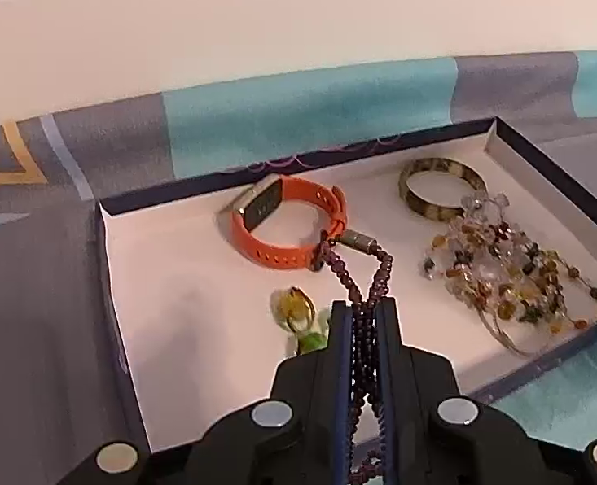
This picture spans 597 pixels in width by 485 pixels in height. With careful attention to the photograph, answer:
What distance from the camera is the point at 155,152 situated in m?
0.357

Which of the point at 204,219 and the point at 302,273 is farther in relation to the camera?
the point at 204,219

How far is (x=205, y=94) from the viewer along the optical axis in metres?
0.354

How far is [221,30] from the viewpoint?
1.112 ft

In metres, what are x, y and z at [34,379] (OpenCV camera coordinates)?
(-0.135, 0.072, 0.224)

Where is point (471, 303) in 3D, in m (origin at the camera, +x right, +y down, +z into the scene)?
(0.095, 0.035, 0.265)

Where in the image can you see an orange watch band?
(284,225)

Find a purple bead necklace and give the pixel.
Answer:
[354,262]

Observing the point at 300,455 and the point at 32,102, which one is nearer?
the point at 300,455

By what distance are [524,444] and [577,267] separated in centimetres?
25.8

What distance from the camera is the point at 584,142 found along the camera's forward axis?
1.285ft

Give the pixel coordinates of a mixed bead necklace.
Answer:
[504, 269]

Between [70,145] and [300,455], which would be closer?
[300,455]

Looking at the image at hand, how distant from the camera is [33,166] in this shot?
12.86 inches

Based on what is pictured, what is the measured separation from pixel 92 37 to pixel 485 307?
12.15 inches

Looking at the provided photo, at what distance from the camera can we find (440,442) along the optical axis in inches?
3.02

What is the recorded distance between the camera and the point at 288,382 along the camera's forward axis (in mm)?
96

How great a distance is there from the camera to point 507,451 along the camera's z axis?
69 mm

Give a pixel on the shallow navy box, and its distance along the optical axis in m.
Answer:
(550, 173), 0.320 m

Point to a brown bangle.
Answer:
(439, 189)

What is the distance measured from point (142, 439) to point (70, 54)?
0.856 feet

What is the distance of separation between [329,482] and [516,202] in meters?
0.307
